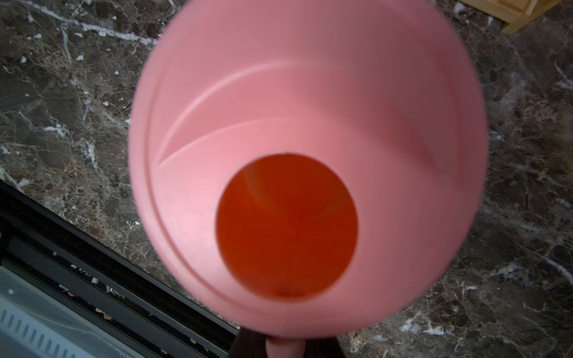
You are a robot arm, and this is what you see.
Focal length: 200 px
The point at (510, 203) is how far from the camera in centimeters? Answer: 19.6cm
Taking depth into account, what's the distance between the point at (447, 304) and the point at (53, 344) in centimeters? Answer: 45.2cm
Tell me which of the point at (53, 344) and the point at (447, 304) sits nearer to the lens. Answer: the point at (447, 304)
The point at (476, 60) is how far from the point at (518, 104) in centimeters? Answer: 5.6cm
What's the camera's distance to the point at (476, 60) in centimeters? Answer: 19.1cm
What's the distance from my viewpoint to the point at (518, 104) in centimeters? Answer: 19.0cm
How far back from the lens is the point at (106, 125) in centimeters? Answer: 22.3cm
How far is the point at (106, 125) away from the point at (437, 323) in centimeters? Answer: 40.8cm
